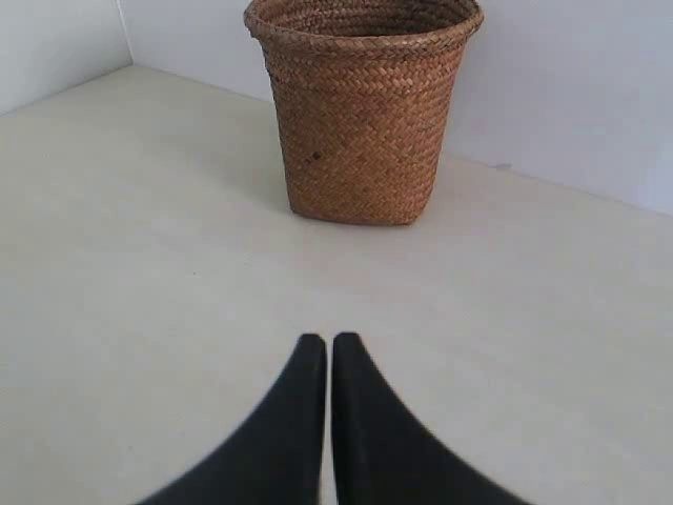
Going by depth from the camera, is the surface at (553, 457) the nearer one relative to the basket at pixel (363, 110)? (Y/N) Answer: Y
If you measured straight from the basket at pixel (363, 110) to the surface at (593, 236) with a ruler, what would you get? A rough figure will do. Answer: Looks like 31 cm.
What distance is there between the surface at (553, 457) and the surface at (346, 420)? A rough figure will do. Answer: Somewhere around 38 cm.
